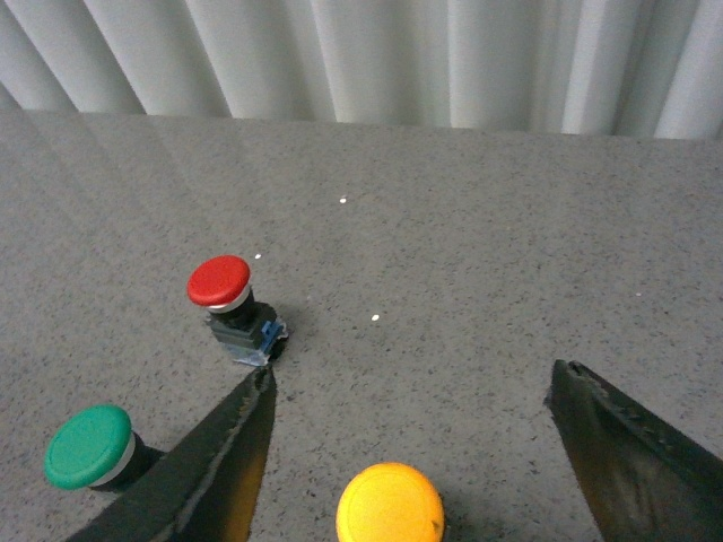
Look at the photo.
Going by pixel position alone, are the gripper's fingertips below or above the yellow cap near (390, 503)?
The gripper's fingertips appear above the yellow cap near (390, 503) in the frame.

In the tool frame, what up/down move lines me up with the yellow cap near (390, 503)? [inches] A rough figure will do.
You'd move 3 inches down.

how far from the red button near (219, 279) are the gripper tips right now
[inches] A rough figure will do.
Distance is 7 inches.

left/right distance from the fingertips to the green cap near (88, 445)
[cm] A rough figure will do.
Something like 13 centimeters to the left.

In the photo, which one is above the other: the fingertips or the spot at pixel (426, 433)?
The fingertips appear above the spot at pixel (426, 433) in the photo.

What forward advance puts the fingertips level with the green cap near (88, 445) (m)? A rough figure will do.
Looks like 0.06 meters.

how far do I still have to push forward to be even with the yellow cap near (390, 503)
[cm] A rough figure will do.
Approx. 2 centimeters.

